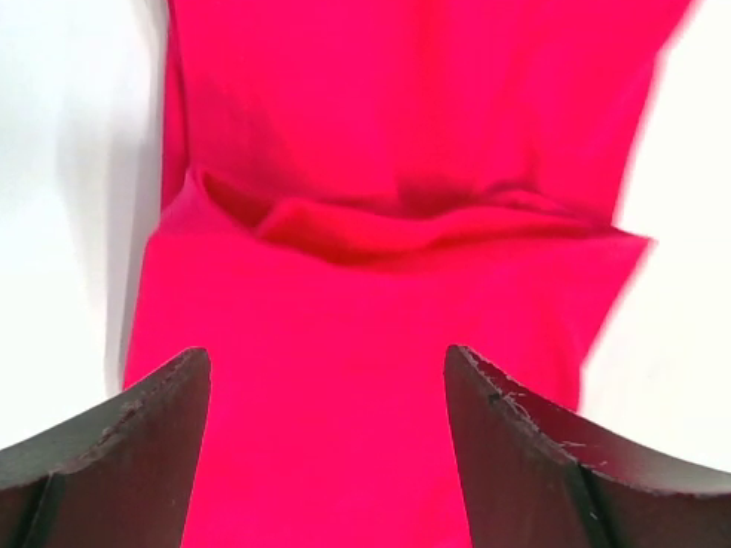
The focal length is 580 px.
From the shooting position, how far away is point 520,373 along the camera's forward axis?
1.001ft

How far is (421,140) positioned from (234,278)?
0.330ft

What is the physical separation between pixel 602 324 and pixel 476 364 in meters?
0.226

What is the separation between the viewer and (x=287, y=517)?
254mm

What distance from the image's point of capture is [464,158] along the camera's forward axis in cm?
26.5

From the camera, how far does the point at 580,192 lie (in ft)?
1.004

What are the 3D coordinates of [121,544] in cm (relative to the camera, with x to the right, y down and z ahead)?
(-3.7, 4.1, 8.5)

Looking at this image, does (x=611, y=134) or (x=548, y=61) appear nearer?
(x=548, y=61)

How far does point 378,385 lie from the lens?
10.45 inches

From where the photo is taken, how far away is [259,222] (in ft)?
0.690

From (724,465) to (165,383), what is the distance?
45.8cm

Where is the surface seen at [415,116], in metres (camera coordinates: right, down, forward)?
(0.021, -0.066, 0.248)

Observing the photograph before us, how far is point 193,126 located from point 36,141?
5.5 centimetres

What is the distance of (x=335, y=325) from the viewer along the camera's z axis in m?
0.243

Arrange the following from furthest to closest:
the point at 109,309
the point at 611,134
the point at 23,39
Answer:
the point at 611,134
the point at 109,309
the point at 23,39

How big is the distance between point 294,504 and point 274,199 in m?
0.136

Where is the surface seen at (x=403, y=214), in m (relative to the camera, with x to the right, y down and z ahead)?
(0.016, -0.025, 0.251)

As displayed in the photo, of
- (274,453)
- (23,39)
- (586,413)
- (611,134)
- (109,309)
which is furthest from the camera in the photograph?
(586,413)

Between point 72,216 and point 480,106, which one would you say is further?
point 480,106

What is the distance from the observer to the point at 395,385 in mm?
270

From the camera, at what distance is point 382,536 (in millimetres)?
282

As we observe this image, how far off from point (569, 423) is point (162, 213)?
0.537 feet

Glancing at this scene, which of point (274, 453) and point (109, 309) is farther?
point (274, 453)
